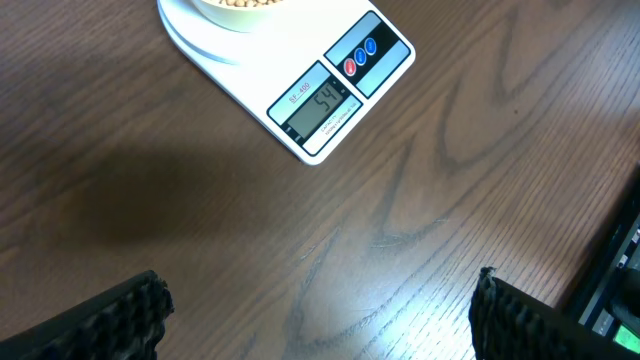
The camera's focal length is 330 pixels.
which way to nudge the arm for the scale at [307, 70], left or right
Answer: left
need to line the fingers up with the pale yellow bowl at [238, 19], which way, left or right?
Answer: left
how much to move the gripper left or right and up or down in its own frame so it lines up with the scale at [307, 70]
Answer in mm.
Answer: left 13, up 34
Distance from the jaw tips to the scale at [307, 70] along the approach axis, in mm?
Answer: 221
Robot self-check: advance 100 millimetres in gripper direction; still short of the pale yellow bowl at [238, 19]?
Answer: Yes.
